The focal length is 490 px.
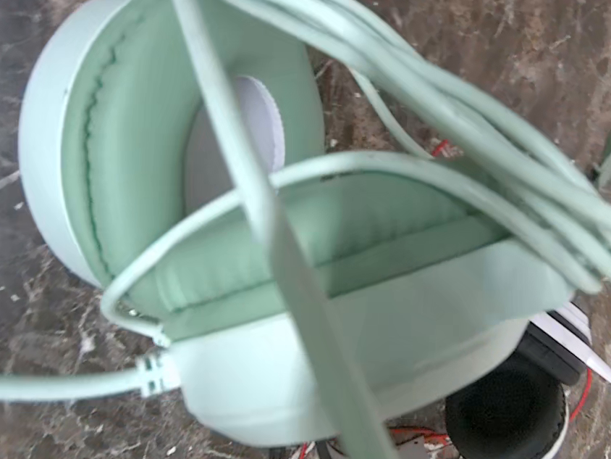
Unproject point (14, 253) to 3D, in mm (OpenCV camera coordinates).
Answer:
(-140, 10, 283)

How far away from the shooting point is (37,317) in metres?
0.295

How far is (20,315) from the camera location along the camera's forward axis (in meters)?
0.293

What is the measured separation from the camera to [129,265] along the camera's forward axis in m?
0.143

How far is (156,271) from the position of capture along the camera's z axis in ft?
0.451

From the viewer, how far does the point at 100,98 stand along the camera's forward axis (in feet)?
0.466

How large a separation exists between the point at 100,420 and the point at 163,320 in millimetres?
215

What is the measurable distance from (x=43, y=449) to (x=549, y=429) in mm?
324

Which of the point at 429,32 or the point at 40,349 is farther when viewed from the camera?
the point at 429,32

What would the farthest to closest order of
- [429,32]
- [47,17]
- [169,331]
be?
[429,32], [47,17], [169,331]

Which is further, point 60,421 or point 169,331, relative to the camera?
point 60,421

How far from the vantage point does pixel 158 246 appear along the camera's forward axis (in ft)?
0.451

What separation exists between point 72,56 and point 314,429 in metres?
0.110

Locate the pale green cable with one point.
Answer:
(236,141)

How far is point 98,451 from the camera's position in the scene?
327 millimetres

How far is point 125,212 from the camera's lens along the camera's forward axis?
0.144m

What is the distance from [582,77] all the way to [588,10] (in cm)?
5.2

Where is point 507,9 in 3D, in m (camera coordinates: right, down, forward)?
(0.154, -0.157, 0.340)
